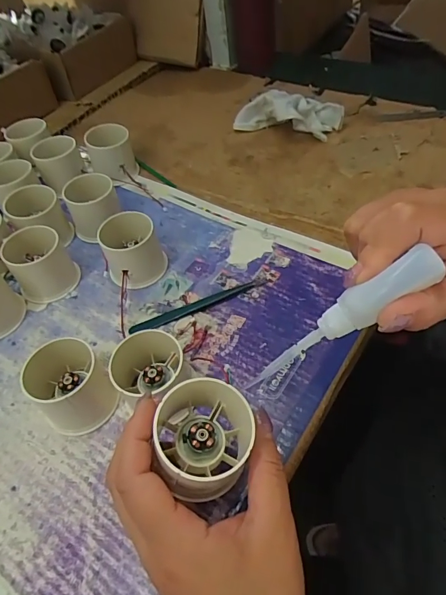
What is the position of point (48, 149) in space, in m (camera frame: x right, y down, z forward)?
(-0.196, -0.166, 0.445)

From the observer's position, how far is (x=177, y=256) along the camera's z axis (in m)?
0.396

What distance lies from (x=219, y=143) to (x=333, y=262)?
0.828 ft

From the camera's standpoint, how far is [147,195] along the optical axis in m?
0.459

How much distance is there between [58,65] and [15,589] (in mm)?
633

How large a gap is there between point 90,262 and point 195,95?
13.92 inches

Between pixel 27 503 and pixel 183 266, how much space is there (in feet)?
0.746

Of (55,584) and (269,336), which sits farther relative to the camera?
(269,336)

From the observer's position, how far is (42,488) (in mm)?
269

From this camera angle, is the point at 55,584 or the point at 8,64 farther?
the point at 8,64

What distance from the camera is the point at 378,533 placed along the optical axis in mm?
304

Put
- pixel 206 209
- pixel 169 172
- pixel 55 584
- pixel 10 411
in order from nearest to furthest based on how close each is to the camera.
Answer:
pixel 55 584
pixel 10 411
pixel 206 209
pixel 169 172

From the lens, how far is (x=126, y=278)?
365mm

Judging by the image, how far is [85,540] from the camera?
24.6 centimetres

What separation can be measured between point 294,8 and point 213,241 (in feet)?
2.751

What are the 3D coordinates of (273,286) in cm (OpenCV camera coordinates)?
(4.6, -1.0, 36.1)

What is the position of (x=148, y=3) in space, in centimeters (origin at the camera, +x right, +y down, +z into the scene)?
(-11.8, -46.9, 63.4)

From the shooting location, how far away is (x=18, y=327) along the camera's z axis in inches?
14.17

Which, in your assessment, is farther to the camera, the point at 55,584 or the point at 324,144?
the point at 324,144

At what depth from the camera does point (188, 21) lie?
640 millimetres

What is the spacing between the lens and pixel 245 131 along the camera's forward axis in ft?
1.749

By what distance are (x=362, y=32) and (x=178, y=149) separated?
0.760m

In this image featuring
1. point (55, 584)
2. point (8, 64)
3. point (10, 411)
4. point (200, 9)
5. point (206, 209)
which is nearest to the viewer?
point (55, 584)
